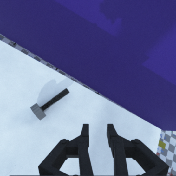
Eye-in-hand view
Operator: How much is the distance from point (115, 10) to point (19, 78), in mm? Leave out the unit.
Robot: 334
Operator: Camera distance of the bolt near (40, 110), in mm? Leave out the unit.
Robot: 158
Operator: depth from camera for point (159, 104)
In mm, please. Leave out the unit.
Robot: 653
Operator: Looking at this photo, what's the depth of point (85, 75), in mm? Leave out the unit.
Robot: 794
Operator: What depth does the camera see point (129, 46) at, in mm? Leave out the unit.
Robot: 428
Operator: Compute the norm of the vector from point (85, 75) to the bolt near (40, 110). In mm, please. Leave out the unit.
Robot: 648
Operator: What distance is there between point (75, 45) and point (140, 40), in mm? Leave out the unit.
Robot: 306
